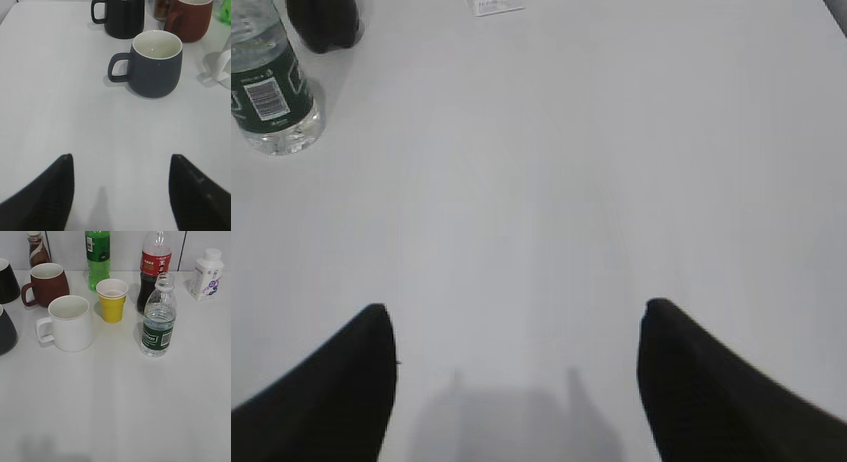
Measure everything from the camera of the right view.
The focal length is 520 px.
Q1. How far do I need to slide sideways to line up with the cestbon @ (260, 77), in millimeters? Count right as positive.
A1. -159

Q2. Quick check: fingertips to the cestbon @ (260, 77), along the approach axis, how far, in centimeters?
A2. 24.5

